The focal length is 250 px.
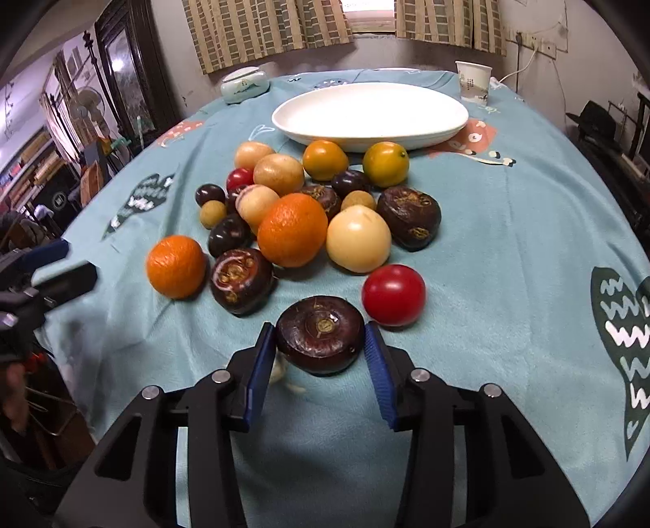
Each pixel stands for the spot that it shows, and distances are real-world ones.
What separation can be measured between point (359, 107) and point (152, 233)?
334 millimetres

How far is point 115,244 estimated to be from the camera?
23.1 centimetres

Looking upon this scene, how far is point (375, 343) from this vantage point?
3.88 inches

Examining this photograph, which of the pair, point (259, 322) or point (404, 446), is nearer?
point (404, 446)

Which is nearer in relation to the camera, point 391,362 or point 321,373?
point 391,362

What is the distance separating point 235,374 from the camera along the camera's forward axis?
0.080m

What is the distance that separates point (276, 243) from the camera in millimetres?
137

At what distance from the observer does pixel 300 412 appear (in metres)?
0.104

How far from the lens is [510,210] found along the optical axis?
0.159 m

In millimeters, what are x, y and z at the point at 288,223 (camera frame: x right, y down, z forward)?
(-18, -23, 134)

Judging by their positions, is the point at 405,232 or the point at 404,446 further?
the point at 405,232

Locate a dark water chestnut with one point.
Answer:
(321,333)

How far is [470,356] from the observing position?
0.343 ft

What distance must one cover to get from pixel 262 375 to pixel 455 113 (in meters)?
0.353

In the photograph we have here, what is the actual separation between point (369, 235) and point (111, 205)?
0.447 m

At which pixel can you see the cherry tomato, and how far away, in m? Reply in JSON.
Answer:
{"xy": [393, 294], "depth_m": 0.113}

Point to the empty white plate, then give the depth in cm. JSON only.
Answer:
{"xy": [369, 111], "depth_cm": 31.2}

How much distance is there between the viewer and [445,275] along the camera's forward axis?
138 millimetres

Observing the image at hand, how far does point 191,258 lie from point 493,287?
194 mm

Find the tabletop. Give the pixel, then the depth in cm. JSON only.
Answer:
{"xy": [507, 243], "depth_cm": 14.2}

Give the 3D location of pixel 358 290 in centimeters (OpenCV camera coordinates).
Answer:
(2.1, 1.5, 14.4)
